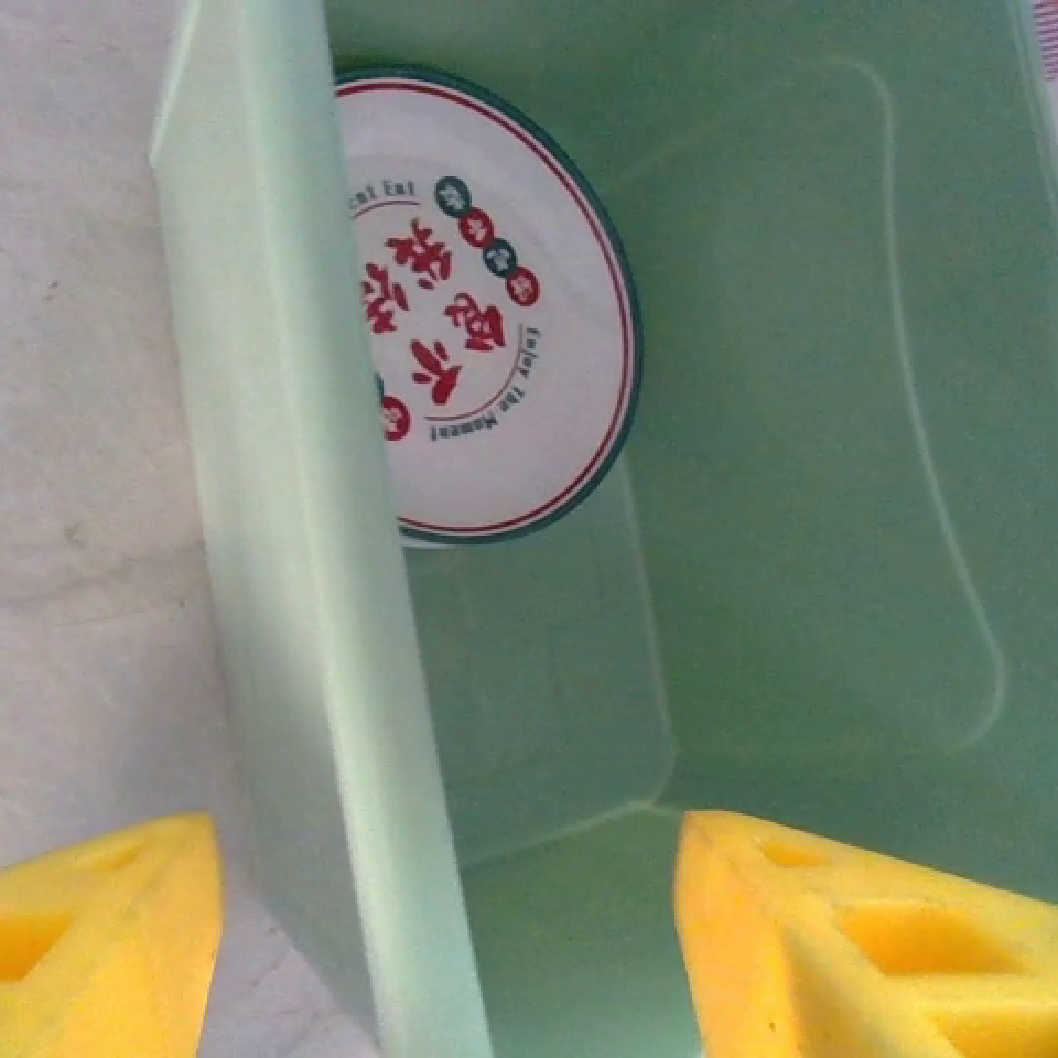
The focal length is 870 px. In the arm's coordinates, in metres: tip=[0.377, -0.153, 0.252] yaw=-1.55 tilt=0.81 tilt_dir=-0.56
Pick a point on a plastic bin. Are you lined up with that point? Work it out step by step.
Plastic bin: at (843, 607)
Where the gripper would land if it went straight down: (101, 757)
Gap right in the picture ≈ 0.246 m
Gap up in the picture ≈ 0.051 m
Picture right, in the arm's axes = (cos(yaw), sin(yaw)) = (cos(-1.55), sin(-1.55)) = (0.021, -1.000)
Picture up, in the arm's axes = (-sin(yaw), cos(yaw)) = (1.000, 0.021)
Move = gap right · picture right + gap up · picture up = 0.246 · (0.021, -1.000) + 0.051 · (1.000, 0.021) = (0.056, -0.245) m
New position = tip + move = (0.377, -0.153) + (0.056, -0.245) = (0.433, -0.398) m
Length of the move = √(0.056² + (-0.245)²) = 0.251 m
Lined up (within 0.02 m)? 0.251 ≥ 0.02, so no
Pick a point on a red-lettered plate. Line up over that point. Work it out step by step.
Red-lettered plate: at (494, 285)
Where the gripper would land if it went straight down: (101, 757)
Gap right in the picture ≈ 0.129 m
Gap up in the picture ≈ 0.179 m
Picture right, in the arm's axes = (cos(yaw), sin(yaw)) = (cos(-1.55), sin(-1.55)) = (0.021, -1.000)
Picture up, in the arm's axes = (-sin(yaw), cos(yaw)) = (1.000, 0.021)
Move = gap right · picture right + gap up · picture up = 0.129 · (0.021, -1.000) + 0.179 · (1.000, 0.021) = (0.182, -0.125) m
New position = tip + move = (0.377, -0.153) + (0.182, -0.125) = (0.559, -0.278) m
Length of the move = √(0.182² + (-0.125)²) = 0.221 m
Lined up before moving (within 0.02 m)? 0.221 ≥ 0.02, so no
